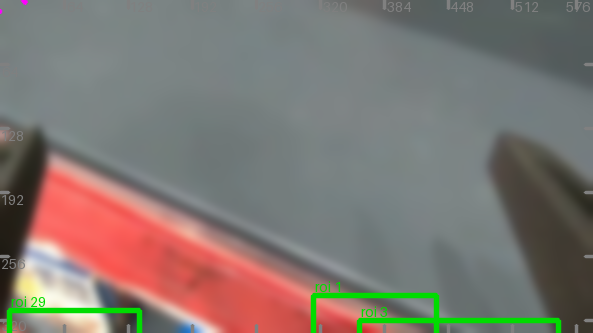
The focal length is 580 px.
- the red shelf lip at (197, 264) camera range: 242 mm
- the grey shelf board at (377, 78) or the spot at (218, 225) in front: the spot at (218, 225)
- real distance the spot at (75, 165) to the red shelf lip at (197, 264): 73 mm
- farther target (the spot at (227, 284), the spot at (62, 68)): the spot at (62, 68)
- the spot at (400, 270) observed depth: 240 mm
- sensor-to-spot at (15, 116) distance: 260 mm
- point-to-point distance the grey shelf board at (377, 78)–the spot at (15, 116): 180 mm
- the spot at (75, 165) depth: 254 mm
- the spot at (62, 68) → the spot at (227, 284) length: 139 mm
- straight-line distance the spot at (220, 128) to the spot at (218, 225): 50 mm
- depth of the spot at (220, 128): 270 mm
